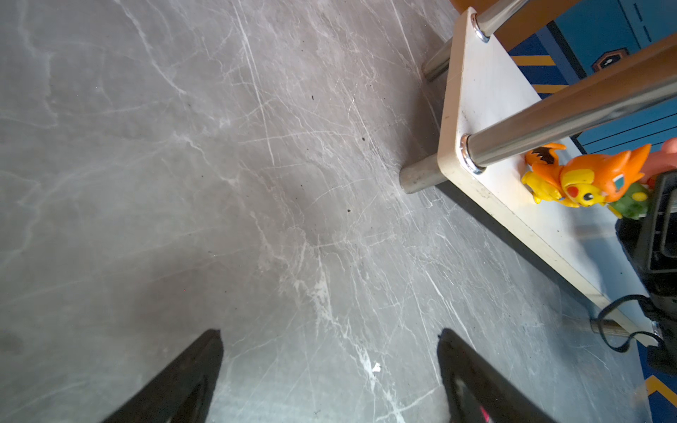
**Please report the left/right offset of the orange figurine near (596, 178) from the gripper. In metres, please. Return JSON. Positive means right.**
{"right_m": 0.195}

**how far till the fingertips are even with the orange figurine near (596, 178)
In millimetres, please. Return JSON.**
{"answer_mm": 98}

